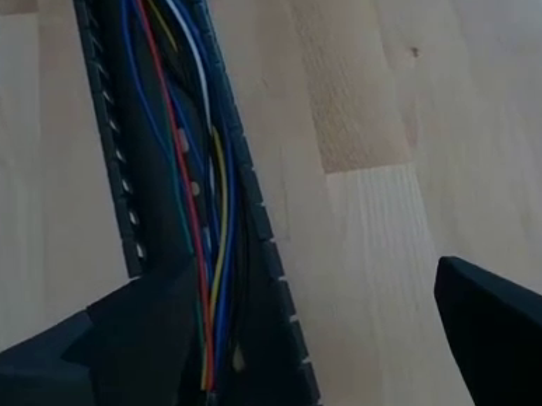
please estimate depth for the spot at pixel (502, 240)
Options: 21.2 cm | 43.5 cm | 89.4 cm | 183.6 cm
21.2 cm

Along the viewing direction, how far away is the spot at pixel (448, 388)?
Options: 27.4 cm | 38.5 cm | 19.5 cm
19.5 cm

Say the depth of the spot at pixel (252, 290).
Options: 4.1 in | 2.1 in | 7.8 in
7.8 in

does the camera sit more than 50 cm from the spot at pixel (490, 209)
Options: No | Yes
No

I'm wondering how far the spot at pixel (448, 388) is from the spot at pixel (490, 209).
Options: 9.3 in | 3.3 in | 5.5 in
3.3 in

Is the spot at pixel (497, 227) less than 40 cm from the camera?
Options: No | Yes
Yes

